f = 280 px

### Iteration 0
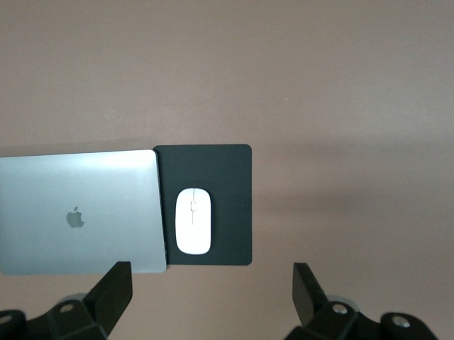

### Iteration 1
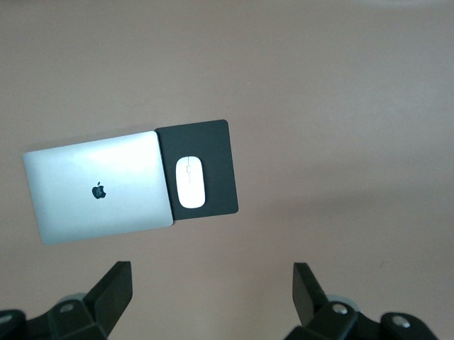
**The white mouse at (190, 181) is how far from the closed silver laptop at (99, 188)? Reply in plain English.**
Straight line: 20.2 cm.

